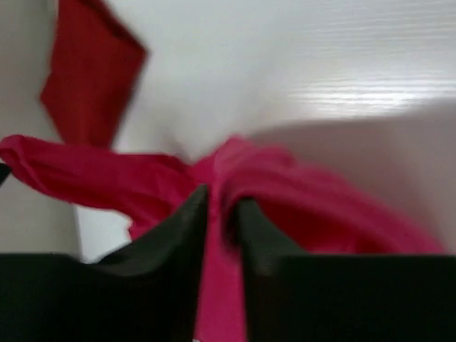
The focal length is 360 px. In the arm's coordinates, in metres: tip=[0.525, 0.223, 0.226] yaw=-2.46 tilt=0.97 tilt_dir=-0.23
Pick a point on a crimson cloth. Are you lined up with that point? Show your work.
Crimson cloth: pixel (97, 59)
Going straight down, the gripper lands at: (394, 140)
Offset right in the picture ≈ -0.408 m
Offset up in the picture ≈ 0.083 m
Picture right, in the arm's axes = (cos(yaw), sin(yaw)) = (cos(-2.46), sin(-2.46)) = (-0.777, -0.630)
Picture up, in the arm's axes = (-sin(yaw), cos(yaw)) = (0.630, -0.777)
Move = offset right * picture right + offset up * picture up = -0.408 * (-0.777, -0.630) + 0.083 * (0.630, -0.777) = (0.369, 0.193) m
Target = tip + move = (0.525, 0.223) + (0.369, 0.193) = (0.894, 0.416) m
Distance to move = sqrt(0.369^2 + 0.193^2) = 0.416 m
Lined up (within 0.02 m)? 0.416 >= 0.02, so no
